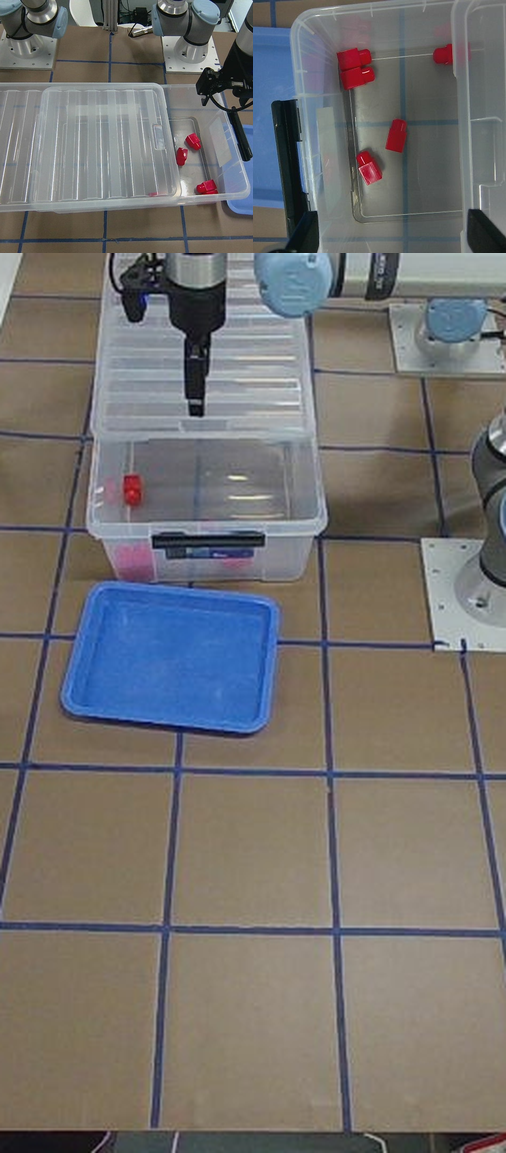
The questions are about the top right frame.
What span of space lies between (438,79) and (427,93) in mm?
30

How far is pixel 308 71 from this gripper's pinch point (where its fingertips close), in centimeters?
22.1

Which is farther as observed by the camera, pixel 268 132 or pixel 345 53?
pixel 268 132

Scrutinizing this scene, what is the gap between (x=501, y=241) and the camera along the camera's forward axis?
0.366 feet

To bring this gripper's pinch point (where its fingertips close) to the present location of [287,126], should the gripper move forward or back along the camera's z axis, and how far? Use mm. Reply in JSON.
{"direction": "forward", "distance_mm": 138}

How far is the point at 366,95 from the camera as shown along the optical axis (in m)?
0.460

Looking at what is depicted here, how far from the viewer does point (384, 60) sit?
45.2 centimetres

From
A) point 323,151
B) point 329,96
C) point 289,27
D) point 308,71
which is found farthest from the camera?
point 289,27

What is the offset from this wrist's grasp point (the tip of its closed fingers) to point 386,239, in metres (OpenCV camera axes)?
(0.006, 0.169, 0.331)

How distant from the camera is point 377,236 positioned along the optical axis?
0.490 metres

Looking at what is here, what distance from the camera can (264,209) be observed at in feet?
1.604

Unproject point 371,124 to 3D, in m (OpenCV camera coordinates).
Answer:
(-0.015, -0.005, 0.467)

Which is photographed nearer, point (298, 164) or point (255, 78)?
point (298, 164)

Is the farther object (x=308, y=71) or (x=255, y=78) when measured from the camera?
(x=255, y=78)

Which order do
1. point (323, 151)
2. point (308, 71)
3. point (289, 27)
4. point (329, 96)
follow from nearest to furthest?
point (308, 71), point (323, 151), point (329, 96), point (289, 27)

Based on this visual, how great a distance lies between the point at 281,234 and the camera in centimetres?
49.5

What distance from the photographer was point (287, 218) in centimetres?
30.5

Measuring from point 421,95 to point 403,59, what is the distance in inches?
2.89

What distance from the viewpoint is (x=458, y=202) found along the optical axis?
18.99 inches

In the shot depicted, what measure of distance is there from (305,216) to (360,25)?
0.262 m

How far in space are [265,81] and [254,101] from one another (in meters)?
0.046

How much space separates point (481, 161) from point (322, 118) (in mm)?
314

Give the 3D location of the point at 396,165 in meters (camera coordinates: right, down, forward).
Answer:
(0.032, 0.075, 0.475)

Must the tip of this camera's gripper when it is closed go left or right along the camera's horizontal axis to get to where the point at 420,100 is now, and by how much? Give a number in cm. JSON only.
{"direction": "right", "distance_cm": 7.0}

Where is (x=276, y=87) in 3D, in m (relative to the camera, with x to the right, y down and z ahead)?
(-0.196, -0.074, 0.463)

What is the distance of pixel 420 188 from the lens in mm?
480

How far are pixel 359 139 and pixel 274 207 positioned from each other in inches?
8.87
